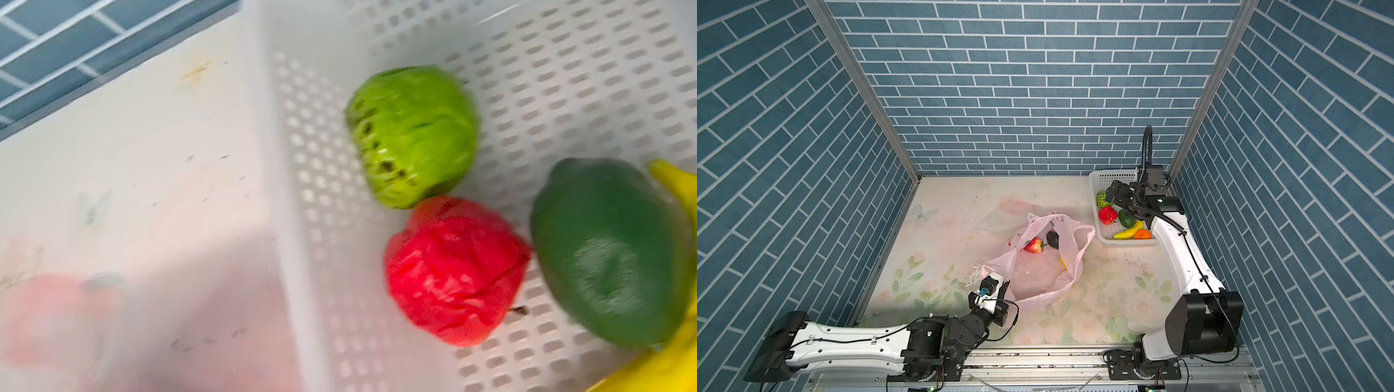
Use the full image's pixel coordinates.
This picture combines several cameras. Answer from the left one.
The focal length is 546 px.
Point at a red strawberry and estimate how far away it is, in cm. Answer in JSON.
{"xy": [455, 271], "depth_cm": 26.5}
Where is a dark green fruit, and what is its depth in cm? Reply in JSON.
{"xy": [613, 253], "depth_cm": 24.3}
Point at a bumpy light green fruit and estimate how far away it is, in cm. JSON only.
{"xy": [413, 136], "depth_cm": 29.0}
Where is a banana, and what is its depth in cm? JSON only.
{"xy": [692, 334], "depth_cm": 24.8}
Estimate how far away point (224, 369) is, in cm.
38.6
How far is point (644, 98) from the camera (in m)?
0.311
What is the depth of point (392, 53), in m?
0.375
